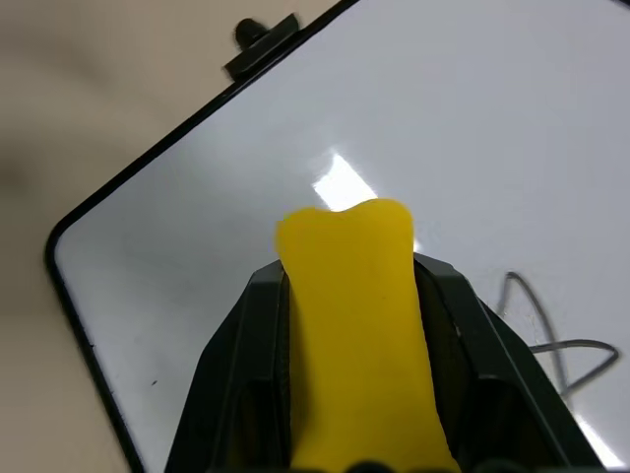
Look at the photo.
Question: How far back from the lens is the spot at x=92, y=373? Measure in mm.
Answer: Around 118 millimetres.

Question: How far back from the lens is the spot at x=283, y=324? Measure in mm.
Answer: Around 73 millimetres.

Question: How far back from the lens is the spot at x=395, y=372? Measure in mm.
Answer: Around 76 millimetres.

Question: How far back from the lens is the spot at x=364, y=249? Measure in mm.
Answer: Around 90 millimetres.

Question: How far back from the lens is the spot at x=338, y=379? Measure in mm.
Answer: Around 77 millimetres.

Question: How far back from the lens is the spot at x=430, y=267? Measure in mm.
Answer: Around 85 millimetres.

